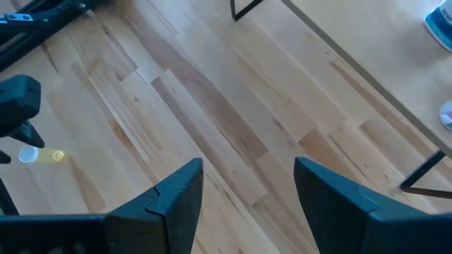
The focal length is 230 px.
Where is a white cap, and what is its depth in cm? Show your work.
Location: (28, 154)
Edge pixels: (19, 154), (38, 154)
Apparent span = 38 - 19 = 19 px
Real span ≈ 2.9 cm
Depth = focal length · real span / apparent span = 230 · 2.9 / 19 = 35.1 cm
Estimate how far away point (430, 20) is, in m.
0.233
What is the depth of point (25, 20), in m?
0.408
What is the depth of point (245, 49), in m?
0.413
